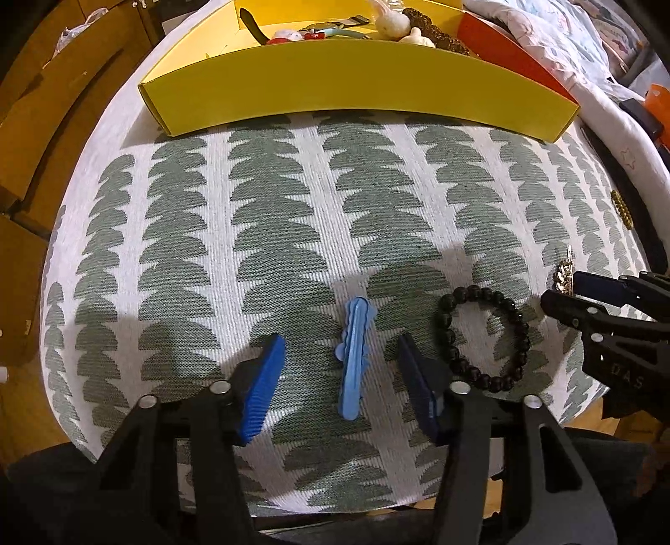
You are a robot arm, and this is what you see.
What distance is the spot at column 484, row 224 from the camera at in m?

0.142

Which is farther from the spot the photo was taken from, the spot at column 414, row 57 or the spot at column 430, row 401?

spot at column 414, row 57

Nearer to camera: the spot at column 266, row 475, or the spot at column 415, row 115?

spot at column 266, row 475

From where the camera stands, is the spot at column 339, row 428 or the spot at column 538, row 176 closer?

spot at column 339, row 428

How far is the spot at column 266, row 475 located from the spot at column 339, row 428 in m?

0.047

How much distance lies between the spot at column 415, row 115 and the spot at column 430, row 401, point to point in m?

0.186

